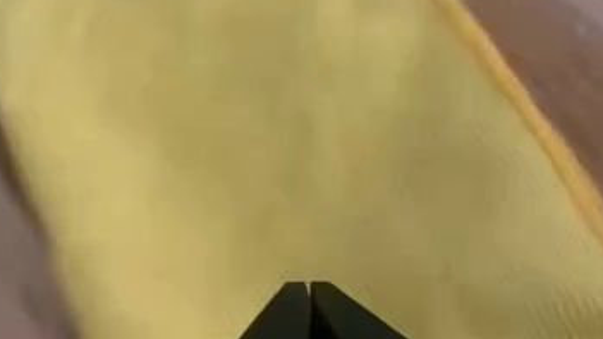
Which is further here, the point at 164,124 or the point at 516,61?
the point at 164,124

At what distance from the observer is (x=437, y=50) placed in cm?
17.0

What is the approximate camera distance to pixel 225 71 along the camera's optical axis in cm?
18.6

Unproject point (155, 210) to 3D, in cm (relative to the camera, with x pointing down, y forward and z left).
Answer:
(1.4, 17.8, 4.8)

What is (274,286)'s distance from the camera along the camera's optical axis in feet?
0.533

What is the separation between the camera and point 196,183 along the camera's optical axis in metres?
0.177

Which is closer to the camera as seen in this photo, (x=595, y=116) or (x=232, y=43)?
(x=595, y=116)

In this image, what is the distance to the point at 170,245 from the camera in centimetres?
17.4

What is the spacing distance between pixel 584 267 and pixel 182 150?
121 mm

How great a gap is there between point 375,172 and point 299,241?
0.030 metres

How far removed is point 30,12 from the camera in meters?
0.214

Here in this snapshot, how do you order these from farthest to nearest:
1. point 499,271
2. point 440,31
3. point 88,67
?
1. point 88,67
2. point 440,31
3. point 499,271

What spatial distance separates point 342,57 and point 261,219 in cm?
5.6

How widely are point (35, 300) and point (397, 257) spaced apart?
12.2 cm

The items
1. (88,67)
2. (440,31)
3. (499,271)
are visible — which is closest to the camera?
(499,271)

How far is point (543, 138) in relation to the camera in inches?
6.16

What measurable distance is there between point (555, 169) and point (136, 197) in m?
0.126

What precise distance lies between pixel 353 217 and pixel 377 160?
0.018 meters

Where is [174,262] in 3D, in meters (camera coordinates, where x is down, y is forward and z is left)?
(0.029, 0.172, 0.040)

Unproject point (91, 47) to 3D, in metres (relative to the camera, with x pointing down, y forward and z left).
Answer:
(-0.045, 0.202, 0.077)

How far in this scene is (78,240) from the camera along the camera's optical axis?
0.598 ft

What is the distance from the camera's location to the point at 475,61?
0.547 feet

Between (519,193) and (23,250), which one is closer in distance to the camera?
(519,193)
